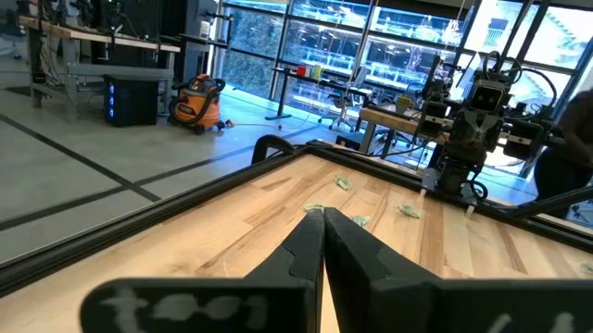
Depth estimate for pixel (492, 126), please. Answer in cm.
50.3 centimetres, roughly.

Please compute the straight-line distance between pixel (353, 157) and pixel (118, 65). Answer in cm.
Approximately 321.8 centimetres.

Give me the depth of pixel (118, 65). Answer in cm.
Around 309.4 centimetres.

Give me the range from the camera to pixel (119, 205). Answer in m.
The depth is 1.726 metres.

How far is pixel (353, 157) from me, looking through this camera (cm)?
Estimated at 83.0 centimetres.

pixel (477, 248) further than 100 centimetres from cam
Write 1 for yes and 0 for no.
0

